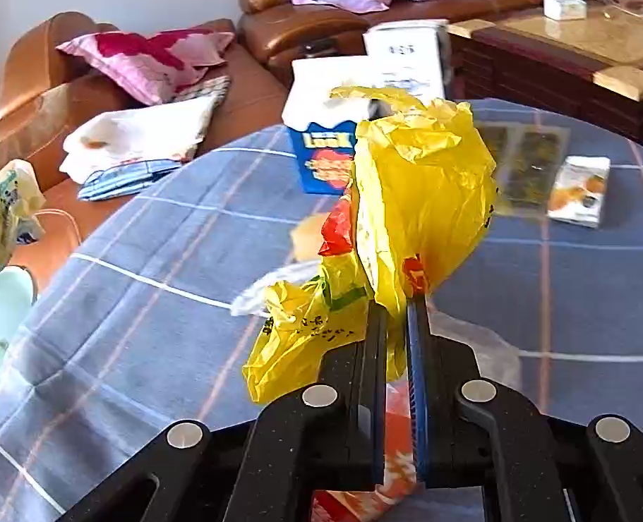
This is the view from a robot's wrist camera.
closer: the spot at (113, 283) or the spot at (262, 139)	the spot at (113, 283)
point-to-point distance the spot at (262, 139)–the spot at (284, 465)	43.0 cm
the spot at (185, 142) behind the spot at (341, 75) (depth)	64.6 cm
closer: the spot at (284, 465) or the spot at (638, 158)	the spot at (284, 465)
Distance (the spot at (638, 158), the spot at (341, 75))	26.4 cm
